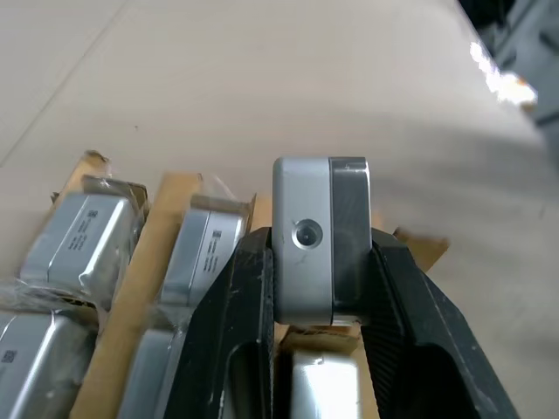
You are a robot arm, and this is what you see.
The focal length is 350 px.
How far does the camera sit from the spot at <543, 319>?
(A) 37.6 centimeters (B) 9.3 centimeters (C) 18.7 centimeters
C
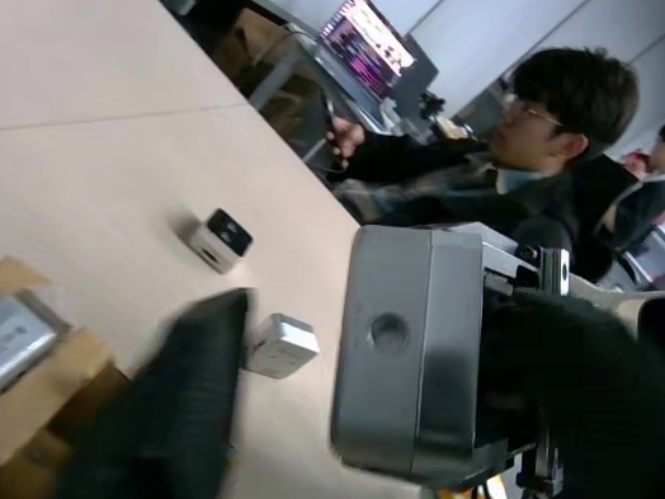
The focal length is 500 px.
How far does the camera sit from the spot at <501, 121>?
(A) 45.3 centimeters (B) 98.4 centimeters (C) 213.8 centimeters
B
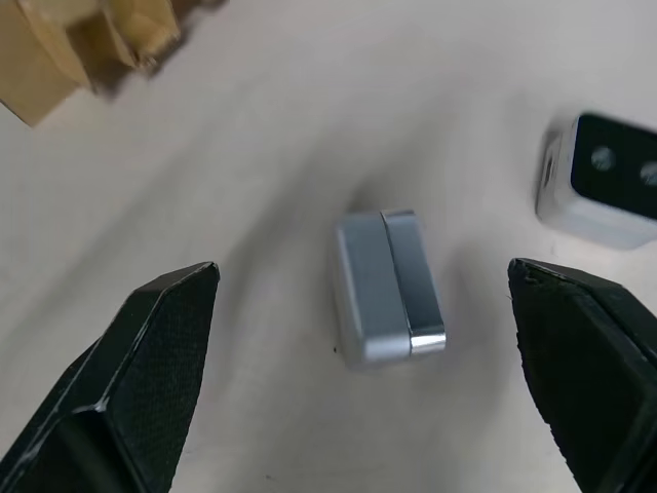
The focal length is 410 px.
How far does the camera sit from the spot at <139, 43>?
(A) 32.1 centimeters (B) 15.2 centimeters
B
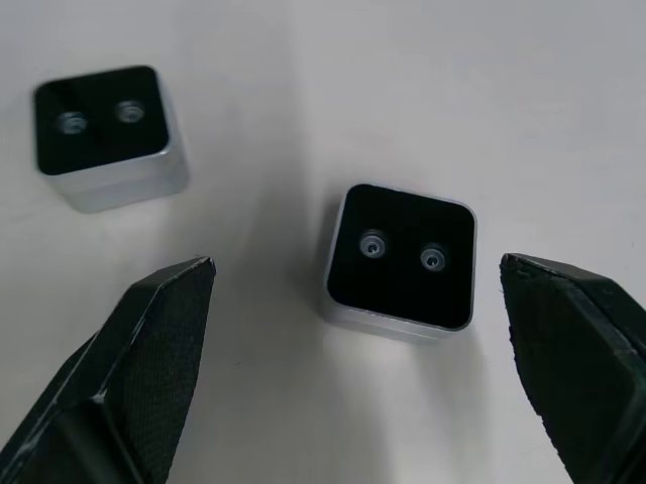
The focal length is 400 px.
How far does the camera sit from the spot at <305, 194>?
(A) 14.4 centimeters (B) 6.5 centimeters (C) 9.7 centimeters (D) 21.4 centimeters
A
